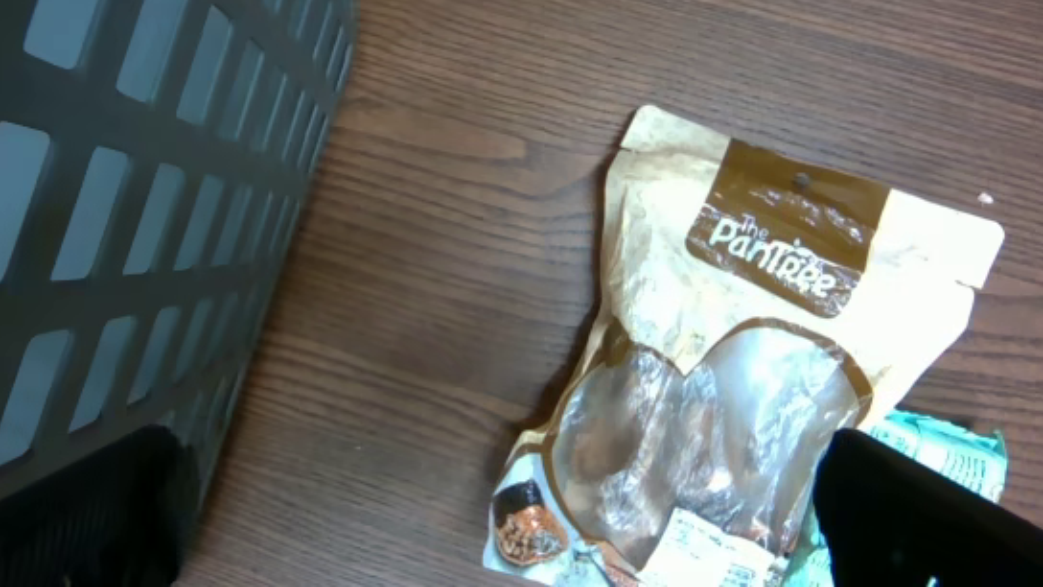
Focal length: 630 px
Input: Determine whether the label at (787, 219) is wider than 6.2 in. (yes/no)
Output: no
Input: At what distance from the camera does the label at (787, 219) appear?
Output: 10.3 in
